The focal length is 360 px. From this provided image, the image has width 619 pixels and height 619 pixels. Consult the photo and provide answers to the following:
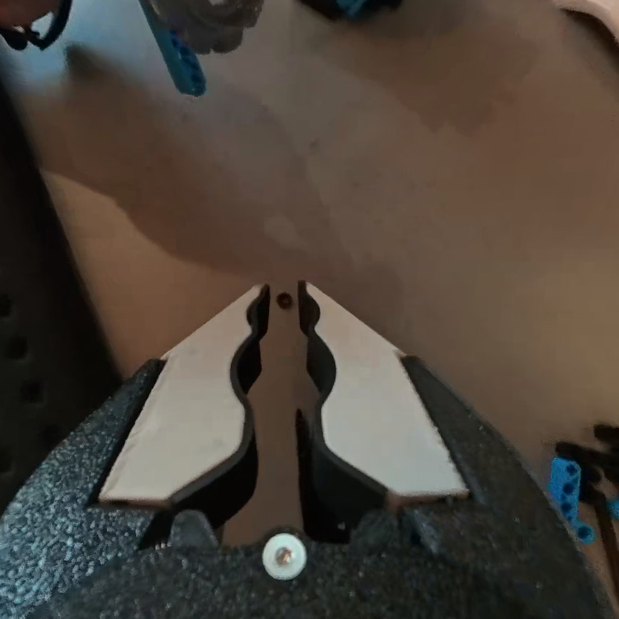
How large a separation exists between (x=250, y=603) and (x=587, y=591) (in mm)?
47

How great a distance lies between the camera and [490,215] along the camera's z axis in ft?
0.63

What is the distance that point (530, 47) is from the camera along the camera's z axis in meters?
0.21

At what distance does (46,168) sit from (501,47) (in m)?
0.26

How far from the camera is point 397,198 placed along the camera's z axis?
19.4cm

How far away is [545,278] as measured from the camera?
0.19 m

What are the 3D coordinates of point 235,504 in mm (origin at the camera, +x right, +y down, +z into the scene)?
(-15, 40, 72)

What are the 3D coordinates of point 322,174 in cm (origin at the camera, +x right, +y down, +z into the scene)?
(0.6, -7.1, 19.6)

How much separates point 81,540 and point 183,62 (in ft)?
0.43

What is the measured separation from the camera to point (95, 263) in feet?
0.60

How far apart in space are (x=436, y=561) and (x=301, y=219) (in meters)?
0.16

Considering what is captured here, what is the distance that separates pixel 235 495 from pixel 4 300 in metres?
0.16

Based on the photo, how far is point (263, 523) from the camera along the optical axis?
0.532 feet

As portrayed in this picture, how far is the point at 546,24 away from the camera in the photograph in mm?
214

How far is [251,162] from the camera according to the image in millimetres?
197

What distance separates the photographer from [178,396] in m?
0.08

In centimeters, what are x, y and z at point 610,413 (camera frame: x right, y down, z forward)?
(13.8, 4.9, 17.5)
